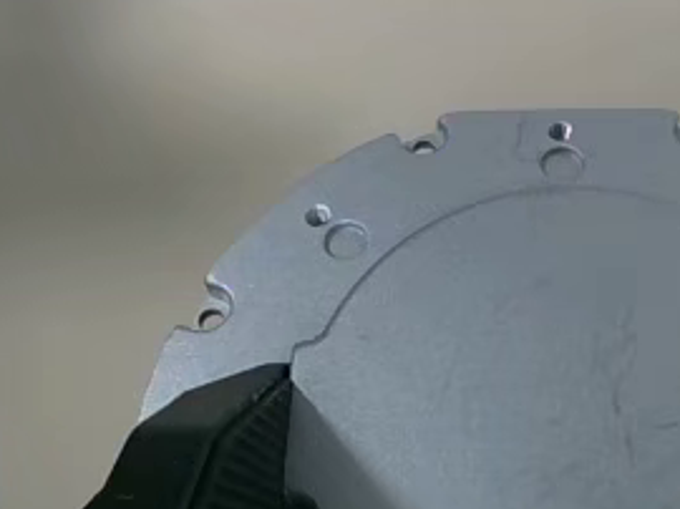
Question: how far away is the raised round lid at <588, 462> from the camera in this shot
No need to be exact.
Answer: ~0.09 metres

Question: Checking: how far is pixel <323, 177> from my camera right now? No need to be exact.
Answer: ~0.12 metres

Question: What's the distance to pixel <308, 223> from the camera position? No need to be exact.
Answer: ~0.11 metres

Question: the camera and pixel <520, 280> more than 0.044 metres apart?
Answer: yep

